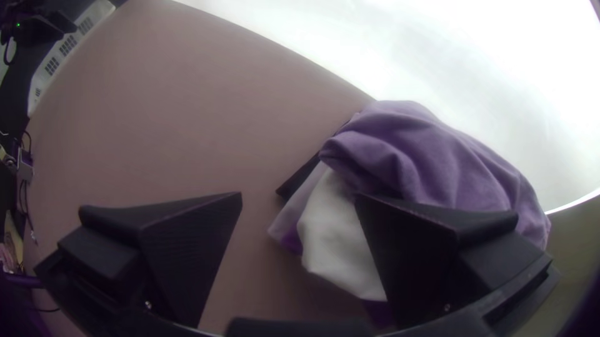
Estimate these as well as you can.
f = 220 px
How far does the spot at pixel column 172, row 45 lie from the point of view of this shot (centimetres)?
About 34.9cm
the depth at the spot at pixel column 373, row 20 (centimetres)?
About 33.7cm
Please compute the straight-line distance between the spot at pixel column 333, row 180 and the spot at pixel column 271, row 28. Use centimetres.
About 34.2cm
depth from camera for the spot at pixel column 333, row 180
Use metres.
About 0.169m
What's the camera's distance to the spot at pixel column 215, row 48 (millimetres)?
About 344mm
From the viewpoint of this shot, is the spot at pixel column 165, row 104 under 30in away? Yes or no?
Yes
